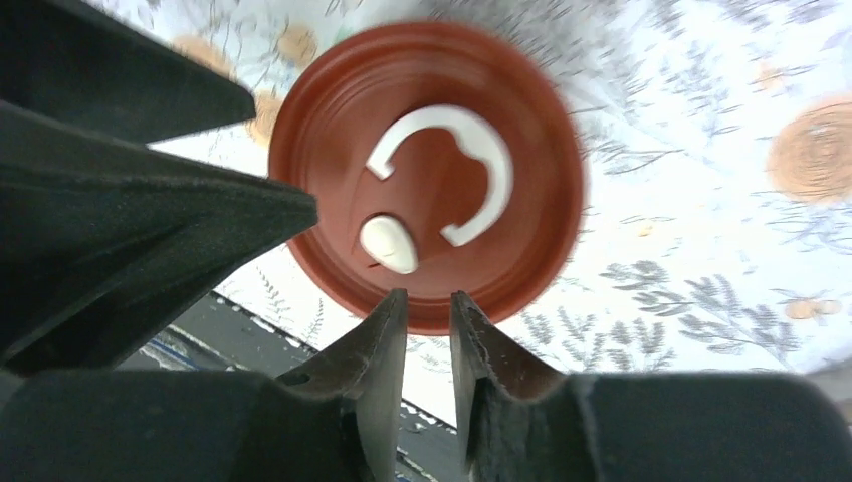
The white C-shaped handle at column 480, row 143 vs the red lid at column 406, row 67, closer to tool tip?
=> white C-shaped handle
